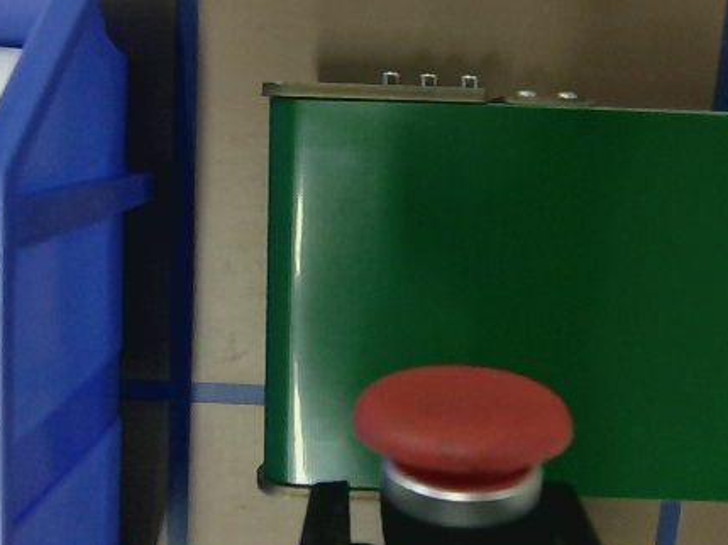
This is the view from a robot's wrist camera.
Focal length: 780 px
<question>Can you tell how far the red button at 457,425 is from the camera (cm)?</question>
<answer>14 cm</answer>
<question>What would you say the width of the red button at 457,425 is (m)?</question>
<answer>0.04 m</answer>
